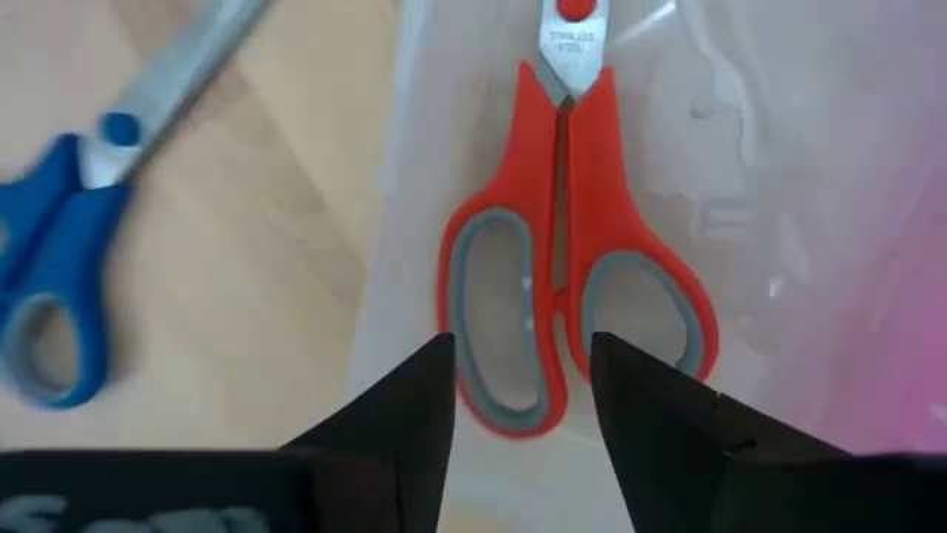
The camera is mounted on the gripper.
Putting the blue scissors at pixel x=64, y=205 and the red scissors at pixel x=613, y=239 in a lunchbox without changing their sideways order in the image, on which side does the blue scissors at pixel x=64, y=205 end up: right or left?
Left.
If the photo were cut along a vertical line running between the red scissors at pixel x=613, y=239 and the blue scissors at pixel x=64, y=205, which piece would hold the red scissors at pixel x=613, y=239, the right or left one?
Right.
